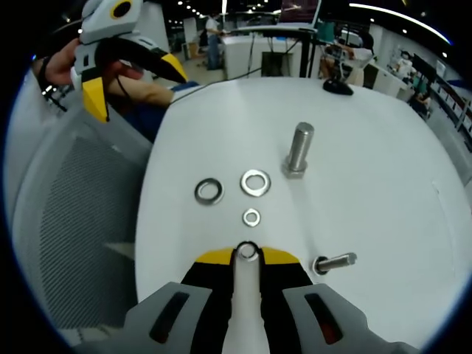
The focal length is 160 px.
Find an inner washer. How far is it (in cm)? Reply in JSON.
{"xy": [259, 192], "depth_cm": 17.6}
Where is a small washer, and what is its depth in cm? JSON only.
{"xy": [251, 224], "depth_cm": 15.5}
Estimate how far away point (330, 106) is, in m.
0.285
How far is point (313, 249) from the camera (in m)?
0.133
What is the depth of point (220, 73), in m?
2.689
